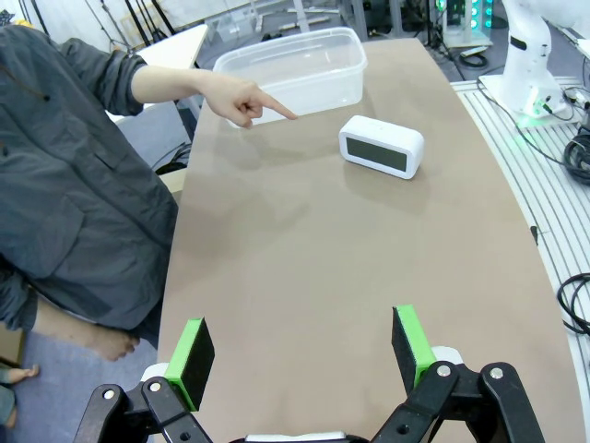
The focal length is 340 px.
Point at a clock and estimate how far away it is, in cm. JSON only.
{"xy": [390, 148], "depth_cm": 50.1}
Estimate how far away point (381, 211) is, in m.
0.518
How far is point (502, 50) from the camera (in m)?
2.148
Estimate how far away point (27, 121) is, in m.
0.378
